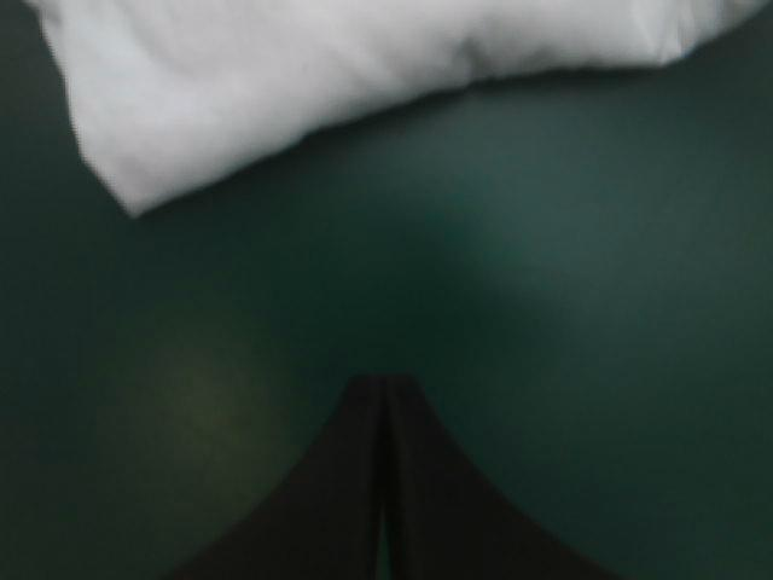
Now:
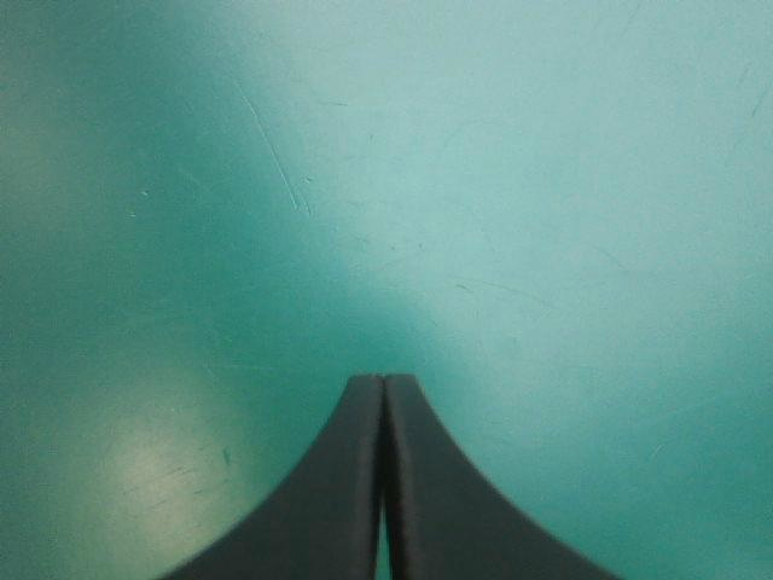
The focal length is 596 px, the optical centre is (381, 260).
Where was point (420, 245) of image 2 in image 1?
hidden
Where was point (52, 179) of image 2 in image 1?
out of view
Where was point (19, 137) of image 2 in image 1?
out of view
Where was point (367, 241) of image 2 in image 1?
hidden
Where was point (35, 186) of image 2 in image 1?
out of view
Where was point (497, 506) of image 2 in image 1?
on the gripper
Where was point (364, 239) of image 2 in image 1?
hidden
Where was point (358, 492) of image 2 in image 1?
on the gripper
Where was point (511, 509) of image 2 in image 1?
on the gripper
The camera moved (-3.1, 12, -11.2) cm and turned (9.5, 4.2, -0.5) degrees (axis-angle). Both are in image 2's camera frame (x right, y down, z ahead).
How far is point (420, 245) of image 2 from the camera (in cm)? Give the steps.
Match in image 1: hidden, so can't triangulate
Depth ≈ 31.5 cm
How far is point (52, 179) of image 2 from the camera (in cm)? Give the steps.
Match in image 1: out of view, so can't triangulate
Depth ≈ 32.8 cm
